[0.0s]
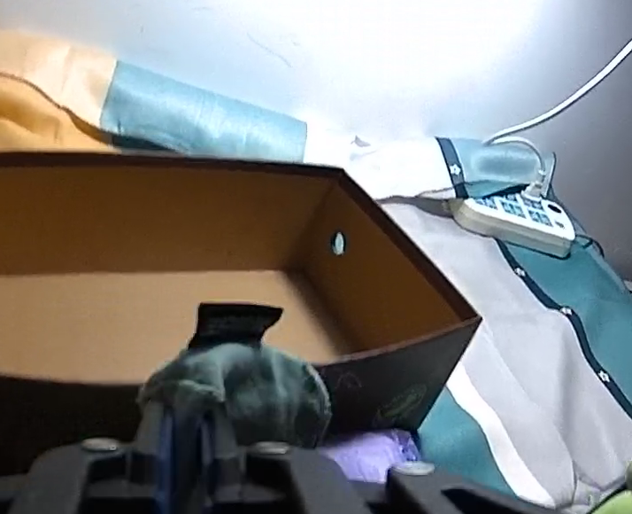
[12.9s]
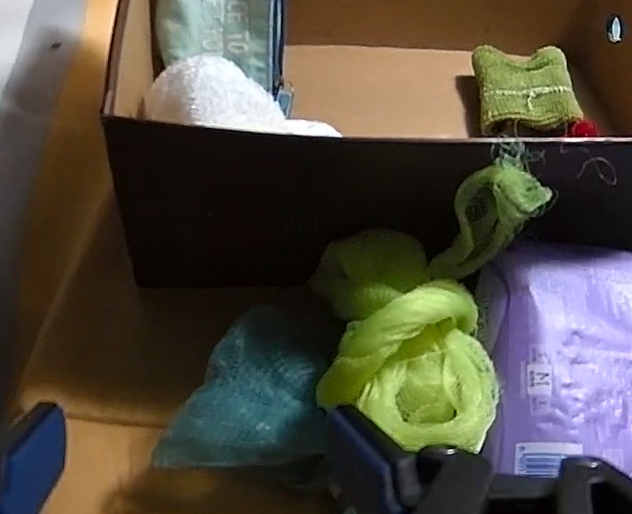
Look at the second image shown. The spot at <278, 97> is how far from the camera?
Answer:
15.4 in
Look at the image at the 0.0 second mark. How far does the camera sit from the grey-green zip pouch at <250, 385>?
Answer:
5.7 in
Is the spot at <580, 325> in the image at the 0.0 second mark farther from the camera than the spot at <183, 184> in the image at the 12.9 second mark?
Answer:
Yep
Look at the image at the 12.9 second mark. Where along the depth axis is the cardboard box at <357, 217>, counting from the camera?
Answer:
10.5 in
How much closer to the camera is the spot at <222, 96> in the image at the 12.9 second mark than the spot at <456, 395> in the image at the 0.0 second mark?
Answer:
10.2 in
